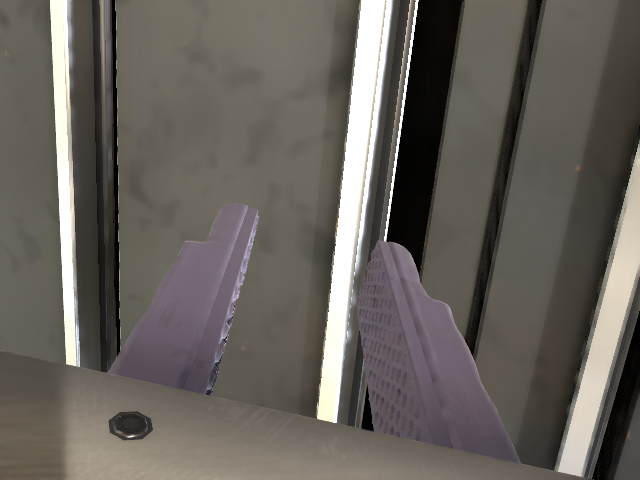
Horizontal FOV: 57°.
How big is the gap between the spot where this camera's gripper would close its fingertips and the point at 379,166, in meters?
0.110

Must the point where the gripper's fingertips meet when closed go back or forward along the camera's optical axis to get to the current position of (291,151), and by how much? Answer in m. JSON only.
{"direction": "forward", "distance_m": 0.116}

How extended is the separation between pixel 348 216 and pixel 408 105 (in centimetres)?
31.5

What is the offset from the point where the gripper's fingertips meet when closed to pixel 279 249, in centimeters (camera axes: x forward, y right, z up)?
(13.4, -1.9, 0.1)

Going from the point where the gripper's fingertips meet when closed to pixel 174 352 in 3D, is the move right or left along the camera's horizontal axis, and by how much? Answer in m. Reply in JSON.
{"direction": "left", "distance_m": 0.021}

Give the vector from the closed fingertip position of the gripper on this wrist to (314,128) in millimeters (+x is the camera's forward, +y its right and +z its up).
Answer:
(108, 1, 61)

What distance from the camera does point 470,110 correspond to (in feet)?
0.887

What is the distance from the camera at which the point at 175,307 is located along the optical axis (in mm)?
112

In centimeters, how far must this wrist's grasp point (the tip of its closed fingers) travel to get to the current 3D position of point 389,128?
11.5

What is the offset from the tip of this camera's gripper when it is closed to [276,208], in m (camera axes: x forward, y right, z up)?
(0.128, -0.020, 0.023)

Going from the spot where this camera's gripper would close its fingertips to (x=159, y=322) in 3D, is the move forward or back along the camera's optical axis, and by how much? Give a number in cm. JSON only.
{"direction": "back", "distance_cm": 8.0}

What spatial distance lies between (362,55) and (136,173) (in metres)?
0.164

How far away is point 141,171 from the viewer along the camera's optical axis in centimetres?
34.7

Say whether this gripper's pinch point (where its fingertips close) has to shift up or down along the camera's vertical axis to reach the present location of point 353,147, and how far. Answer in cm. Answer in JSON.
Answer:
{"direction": "up", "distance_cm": 4.7}

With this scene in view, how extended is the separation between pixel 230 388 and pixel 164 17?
216mm

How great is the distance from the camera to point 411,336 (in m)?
0.128

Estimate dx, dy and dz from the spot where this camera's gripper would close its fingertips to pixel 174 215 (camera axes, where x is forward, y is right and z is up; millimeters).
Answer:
(159, -82, 20)

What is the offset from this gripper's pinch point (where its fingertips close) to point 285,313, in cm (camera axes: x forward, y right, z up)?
(14.2, -1.6, -3.5)

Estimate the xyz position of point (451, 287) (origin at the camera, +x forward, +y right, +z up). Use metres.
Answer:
(0.295, 0.066, -0.024)

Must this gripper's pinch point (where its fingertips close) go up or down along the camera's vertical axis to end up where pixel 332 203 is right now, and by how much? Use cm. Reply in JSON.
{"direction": "up", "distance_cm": 2.4}
